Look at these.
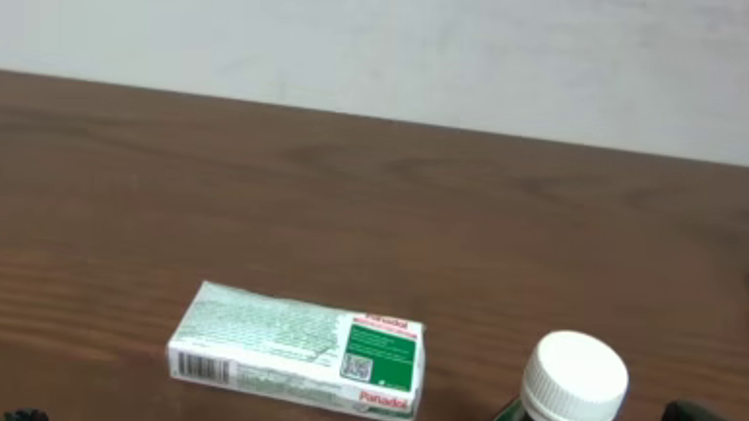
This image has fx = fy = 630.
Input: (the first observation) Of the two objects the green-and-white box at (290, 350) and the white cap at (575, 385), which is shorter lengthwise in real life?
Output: The white cap.
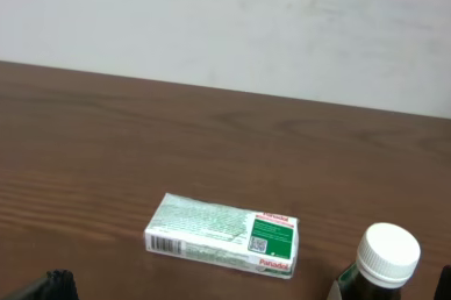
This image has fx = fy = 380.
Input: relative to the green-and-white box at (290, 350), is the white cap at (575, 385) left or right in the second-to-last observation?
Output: Right.
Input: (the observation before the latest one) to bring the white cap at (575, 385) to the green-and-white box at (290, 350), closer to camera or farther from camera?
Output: Farther.
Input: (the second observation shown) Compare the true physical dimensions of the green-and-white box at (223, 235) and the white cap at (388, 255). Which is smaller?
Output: The white cap.
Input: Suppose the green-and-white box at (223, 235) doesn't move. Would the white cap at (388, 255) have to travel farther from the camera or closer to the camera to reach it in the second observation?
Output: Farther.
